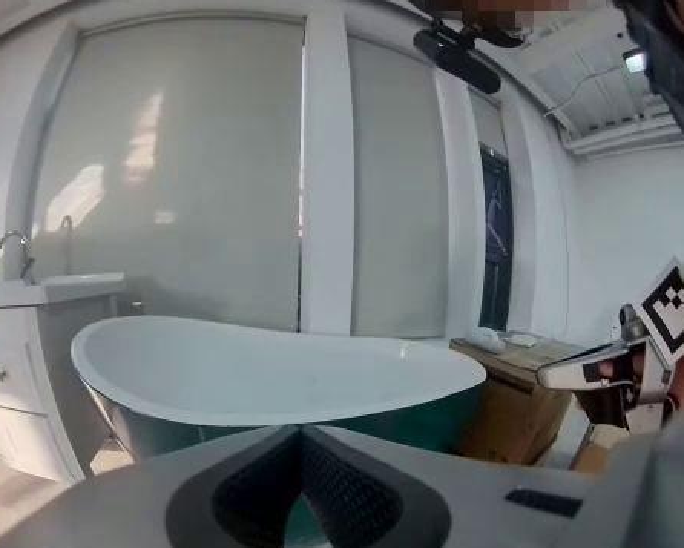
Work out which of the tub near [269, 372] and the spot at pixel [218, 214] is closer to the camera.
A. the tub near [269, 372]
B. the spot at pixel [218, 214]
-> A. the tub near [269, 372]
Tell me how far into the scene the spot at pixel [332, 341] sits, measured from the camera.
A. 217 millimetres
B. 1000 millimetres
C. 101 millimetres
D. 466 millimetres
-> B. 1000 millimetres
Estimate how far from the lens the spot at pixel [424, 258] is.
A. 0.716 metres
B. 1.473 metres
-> B. 1.473 metres
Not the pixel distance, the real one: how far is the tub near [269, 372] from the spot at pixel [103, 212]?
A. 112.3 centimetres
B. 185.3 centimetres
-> A. 112.3 centimetres
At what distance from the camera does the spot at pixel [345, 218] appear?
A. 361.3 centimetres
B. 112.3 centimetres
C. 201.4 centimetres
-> B. 112.3 centimetres
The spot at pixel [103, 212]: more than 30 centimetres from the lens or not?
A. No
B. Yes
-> B. Yes
